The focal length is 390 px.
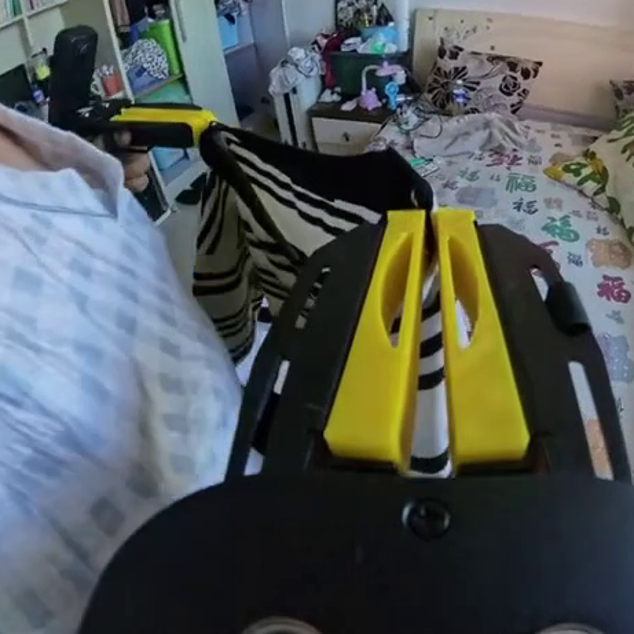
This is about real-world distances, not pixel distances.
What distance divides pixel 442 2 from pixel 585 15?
36.39 inches

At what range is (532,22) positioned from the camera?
1.572m

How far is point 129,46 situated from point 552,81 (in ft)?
9.126

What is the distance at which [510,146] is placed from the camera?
1668 millimetres

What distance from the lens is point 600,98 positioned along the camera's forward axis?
163.4cm

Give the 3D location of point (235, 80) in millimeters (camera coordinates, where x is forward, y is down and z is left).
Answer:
(2937, -1926, 805)

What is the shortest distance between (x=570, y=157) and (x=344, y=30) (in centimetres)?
177.4

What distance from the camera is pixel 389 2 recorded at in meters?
1.964

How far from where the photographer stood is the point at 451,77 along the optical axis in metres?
1.836

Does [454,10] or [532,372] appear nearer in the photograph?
[532,372]

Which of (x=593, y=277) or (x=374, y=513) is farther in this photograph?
(x=593, y=277)

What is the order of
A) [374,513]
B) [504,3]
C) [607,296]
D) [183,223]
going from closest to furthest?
[374,513], [607,296], [504,3], [183,223]

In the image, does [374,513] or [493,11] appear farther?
[493,11]

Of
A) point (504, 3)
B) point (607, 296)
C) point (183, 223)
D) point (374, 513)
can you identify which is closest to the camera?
point (374, 513)

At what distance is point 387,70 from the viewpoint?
1961 mm

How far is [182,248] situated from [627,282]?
92.03 inches

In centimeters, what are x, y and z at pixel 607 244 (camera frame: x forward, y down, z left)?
(114.2, -22.9, -106.2)

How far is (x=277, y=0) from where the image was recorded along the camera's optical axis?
7.795ft

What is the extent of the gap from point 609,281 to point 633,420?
0.519 m

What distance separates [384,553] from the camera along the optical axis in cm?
5.0

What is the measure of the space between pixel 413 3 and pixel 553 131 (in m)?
1.274

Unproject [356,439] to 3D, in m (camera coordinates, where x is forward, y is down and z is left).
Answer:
(0.068, 0.022, -0.006)

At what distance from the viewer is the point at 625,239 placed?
1128 mm
